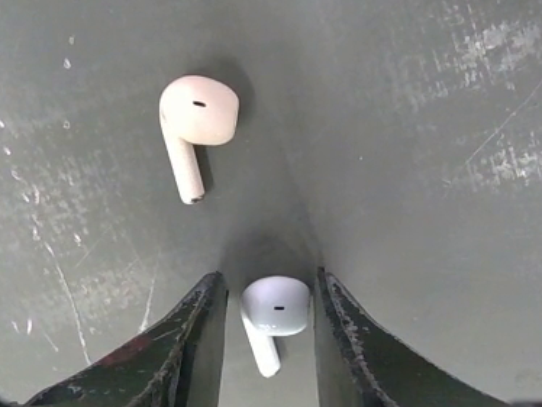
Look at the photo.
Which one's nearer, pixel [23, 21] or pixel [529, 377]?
Pixel [23, 21].

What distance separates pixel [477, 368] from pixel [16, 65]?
14.4 cm.

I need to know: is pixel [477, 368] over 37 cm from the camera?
No.

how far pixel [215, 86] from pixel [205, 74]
0.8 cm.

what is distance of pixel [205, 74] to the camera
13.5 cm.

